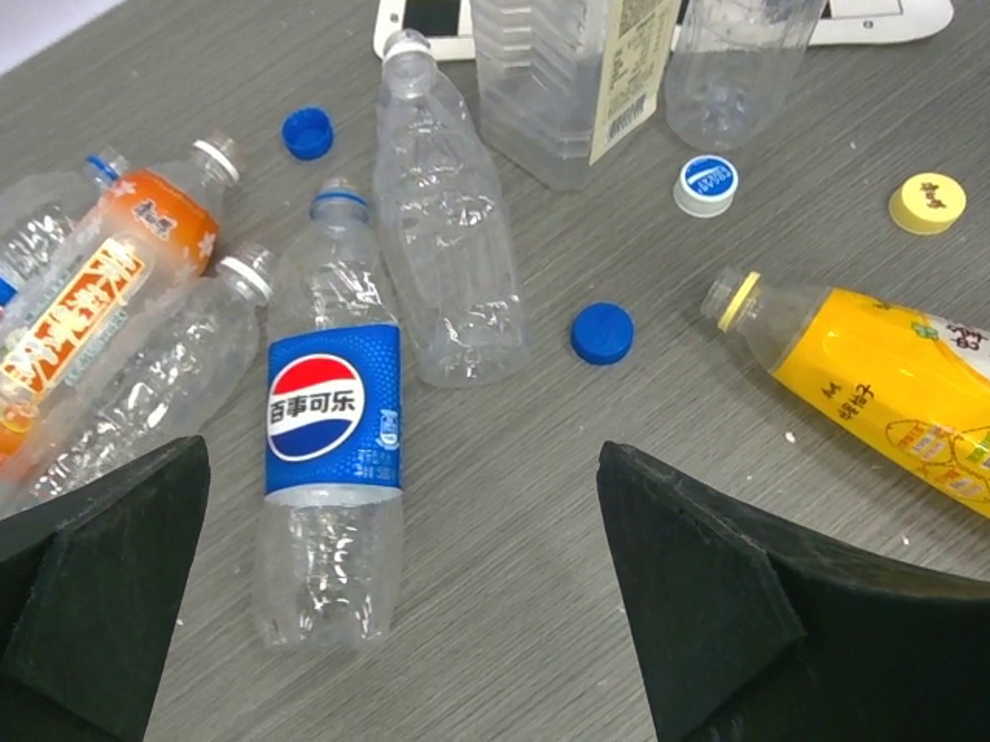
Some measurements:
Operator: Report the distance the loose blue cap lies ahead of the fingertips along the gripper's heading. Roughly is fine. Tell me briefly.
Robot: Roughly 15cm ahead of the tips.
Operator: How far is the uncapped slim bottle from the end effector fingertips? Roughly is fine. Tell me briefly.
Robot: 19cm, roughly.
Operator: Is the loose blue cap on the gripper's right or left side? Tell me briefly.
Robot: I'm going with right.
